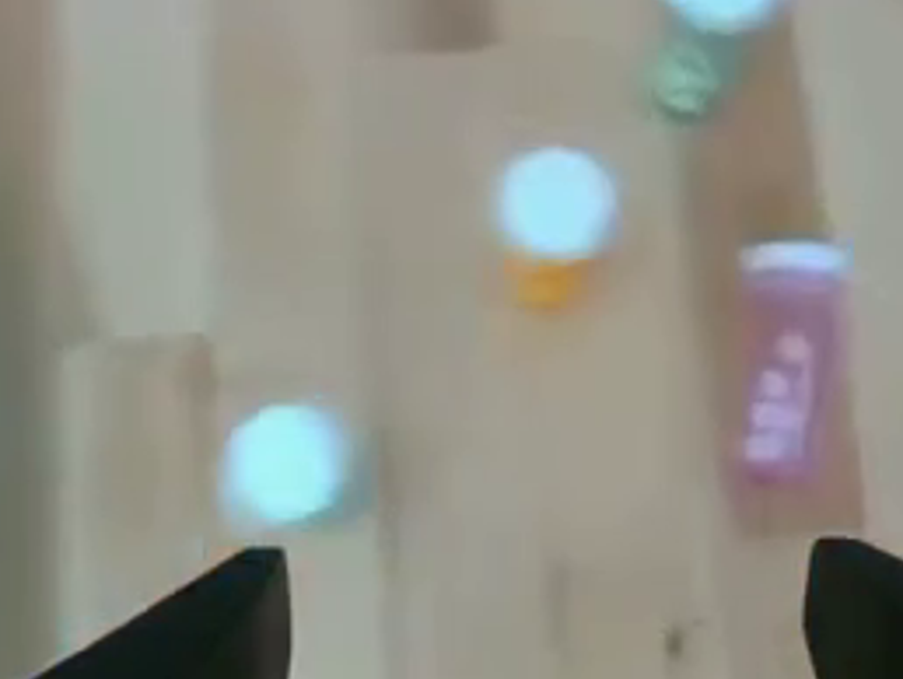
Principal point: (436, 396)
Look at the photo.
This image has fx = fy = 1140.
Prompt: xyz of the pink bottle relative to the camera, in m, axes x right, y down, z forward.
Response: [0.095, -0.034, 0.301]

